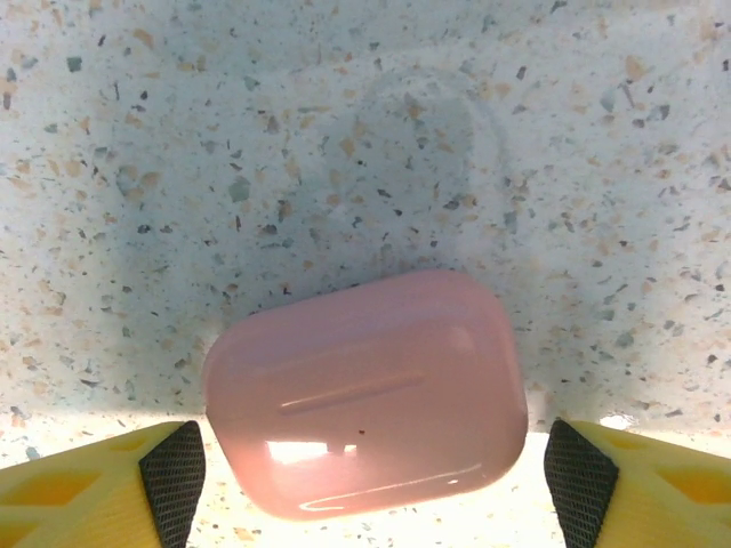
The TCP, moving up or down in the tool frame to center on the pink charging case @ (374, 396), needs to go 17mm up.
